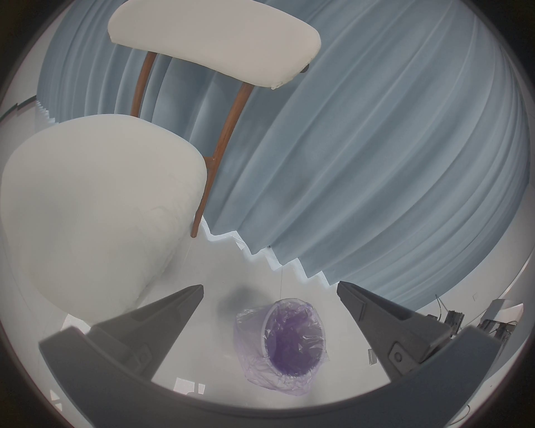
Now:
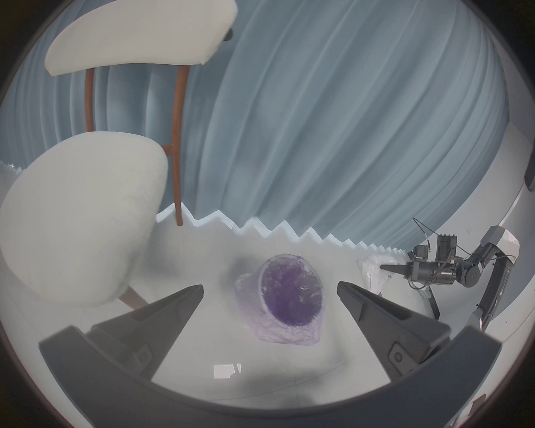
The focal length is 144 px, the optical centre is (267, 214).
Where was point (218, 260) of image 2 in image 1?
[222, 284]
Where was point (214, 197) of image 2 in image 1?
[236, 218]
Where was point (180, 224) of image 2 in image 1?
[193, 235]
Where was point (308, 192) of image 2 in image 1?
[329, 237]
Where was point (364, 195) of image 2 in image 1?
[383, 250]
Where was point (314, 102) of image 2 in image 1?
[357, 152]
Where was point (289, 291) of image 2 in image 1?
[289, 336]
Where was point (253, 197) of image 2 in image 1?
[275, 231]
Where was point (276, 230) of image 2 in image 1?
[286, 265]
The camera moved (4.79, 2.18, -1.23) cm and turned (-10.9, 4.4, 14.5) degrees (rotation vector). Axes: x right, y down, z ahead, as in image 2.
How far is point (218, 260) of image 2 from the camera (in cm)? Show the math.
Same point in image 1: (222, 284)
Lens distortion: too large to triangulate
Depth by eye ≈ 59.1 cm
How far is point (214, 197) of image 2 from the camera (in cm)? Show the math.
Same point in image 1: (236, 218)
Lens distortion: small
Without the rotation = (236, 218) rotated by (10.9, -4.4, -14.5) degrees = (223, 200)
Shift in x = 223 − 214 = 9 px, too small to triangulate
Depth by eye ≈ 64.2 cm
